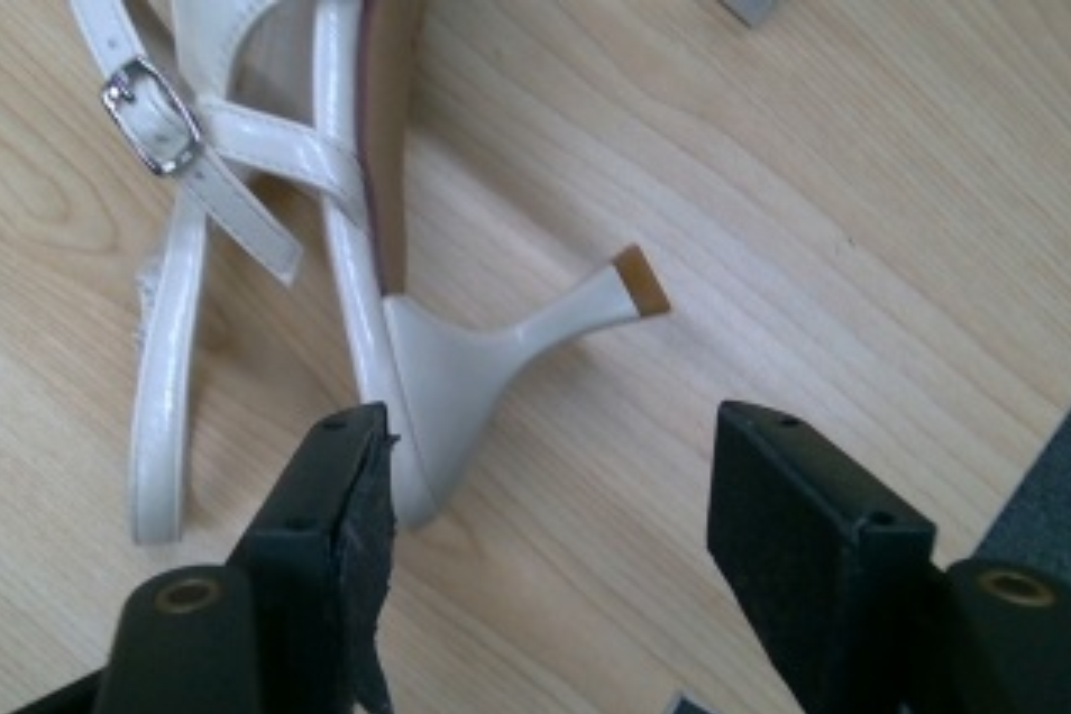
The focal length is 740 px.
Could you tell me how long the strap buckle at x=166, y=159 is in the real world?
Answer: about 1.8 centimeters
